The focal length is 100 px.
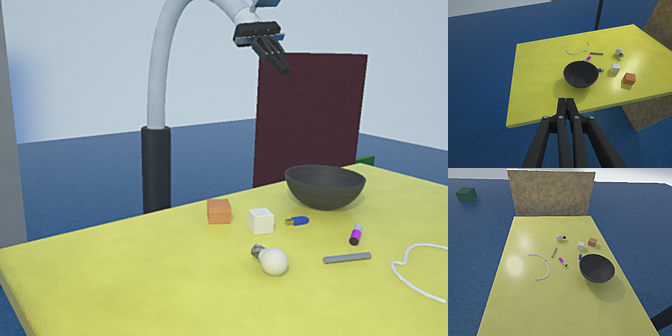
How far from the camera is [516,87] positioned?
46.2 centimetres

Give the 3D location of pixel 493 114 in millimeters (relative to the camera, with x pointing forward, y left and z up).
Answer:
(1296, 839, -379)

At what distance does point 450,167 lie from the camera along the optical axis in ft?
3.234

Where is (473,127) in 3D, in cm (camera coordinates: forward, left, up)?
(121.2, 101.6, -50.8)

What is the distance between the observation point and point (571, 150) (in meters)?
0.989

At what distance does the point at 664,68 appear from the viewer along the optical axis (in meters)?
0.459

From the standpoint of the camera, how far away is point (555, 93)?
16.68 inches

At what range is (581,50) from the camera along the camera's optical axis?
0.588 m

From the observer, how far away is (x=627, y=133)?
3.398ft

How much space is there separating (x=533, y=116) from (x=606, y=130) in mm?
982

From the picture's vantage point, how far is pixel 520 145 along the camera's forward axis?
3.452ft

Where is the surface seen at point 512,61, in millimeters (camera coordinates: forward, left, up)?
(1915, 866, 406)

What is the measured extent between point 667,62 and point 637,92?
25.6cm

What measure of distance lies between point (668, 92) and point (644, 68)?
0.135m

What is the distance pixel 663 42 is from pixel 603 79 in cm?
56.9

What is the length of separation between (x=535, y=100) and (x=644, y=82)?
0.447 metres

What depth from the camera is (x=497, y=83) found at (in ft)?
5.298
